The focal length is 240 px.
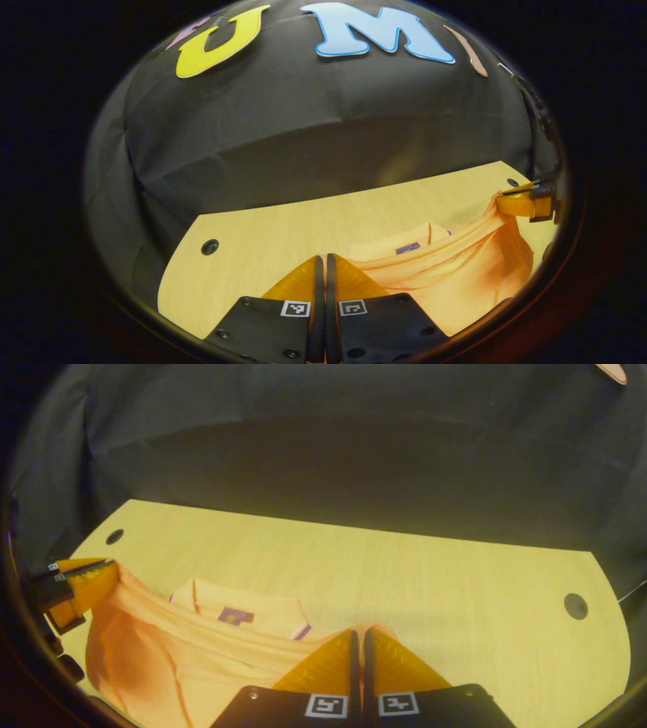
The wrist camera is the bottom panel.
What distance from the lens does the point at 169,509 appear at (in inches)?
16.52

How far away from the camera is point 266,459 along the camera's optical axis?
29.7cm

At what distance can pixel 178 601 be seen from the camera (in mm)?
246

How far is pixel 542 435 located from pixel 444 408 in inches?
5.47

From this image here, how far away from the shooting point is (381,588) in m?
0.254

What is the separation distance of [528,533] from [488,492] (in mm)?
119

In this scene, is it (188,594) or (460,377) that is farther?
(188,594)

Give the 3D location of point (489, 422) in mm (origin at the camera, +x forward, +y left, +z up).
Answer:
(180, -181, 157)

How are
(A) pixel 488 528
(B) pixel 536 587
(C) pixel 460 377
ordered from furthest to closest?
(A) pixel 488 528, (B) pixel 536 587, (C) pixel 460 377

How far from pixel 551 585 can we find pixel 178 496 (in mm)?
666

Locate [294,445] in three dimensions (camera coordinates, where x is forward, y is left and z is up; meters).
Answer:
(0.274, 0.041, 0.143)

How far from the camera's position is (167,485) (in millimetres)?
393

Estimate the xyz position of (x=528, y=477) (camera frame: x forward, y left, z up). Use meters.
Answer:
(0.205, -0.261, 0.097)

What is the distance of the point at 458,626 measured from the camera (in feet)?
0.664

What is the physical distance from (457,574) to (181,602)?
0.342 meters

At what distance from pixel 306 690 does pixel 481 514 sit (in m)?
0.313

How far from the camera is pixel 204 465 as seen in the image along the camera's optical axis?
33.4 cm

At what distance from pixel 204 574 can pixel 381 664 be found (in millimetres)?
266

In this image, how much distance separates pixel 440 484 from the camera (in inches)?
10.13

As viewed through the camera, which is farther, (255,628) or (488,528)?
(488,528)

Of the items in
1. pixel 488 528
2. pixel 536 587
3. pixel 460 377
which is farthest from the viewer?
pixel 488 528

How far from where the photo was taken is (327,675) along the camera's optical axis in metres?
0.092

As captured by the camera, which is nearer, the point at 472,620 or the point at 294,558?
the point at 472,620
